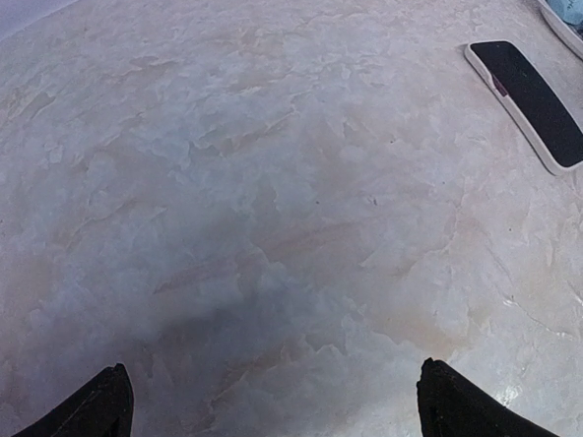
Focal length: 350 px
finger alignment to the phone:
right by 24 centimeters, up by 6 centimeters
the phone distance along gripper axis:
17 centimeters
